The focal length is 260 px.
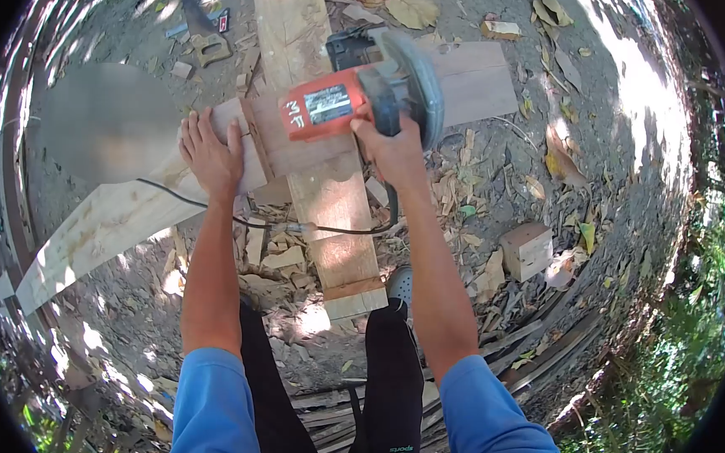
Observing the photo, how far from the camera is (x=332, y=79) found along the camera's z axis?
1.072 ft

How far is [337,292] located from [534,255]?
0.771 meters

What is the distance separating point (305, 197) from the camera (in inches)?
22.91

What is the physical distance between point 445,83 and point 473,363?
0.456 m

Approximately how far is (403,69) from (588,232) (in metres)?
1.341

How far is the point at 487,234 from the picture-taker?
0.958 m

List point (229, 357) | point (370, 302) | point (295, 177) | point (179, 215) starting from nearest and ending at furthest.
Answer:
point (229, 357)
point (179, 215)
point (295, 177)
point (370, 302)

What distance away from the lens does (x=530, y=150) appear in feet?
2.862

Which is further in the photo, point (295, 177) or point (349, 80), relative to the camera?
point (295, 177)

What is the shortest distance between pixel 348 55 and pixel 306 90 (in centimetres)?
12.1

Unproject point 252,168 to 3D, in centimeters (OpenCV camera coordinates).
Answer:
(-19.2, -10.2, 41.3)

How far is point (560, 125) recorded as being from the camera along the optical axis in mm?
848

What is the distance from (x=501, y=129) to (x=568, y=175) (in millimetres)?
451

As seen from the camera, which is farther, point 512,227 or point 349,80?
point 512,227

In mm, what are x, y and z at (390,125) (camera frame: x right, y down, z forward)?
(33, -117, 281)

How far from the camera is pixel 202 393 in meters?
0.163

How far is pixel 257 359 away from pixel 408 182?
0.728 m

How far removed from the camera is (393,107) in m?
0.268

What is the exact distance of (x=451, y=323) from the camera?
0.297 metres

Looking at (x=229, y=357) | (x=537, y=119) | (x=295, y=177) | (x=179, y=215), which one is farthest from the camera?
(x=537, y=119)

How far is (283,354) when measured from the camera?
1.008 metres

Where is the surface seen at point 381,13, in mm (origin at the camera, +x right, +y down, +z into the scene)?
(72, -758, 681)

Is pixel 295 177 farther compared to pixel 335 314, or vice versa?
pixel 335 314
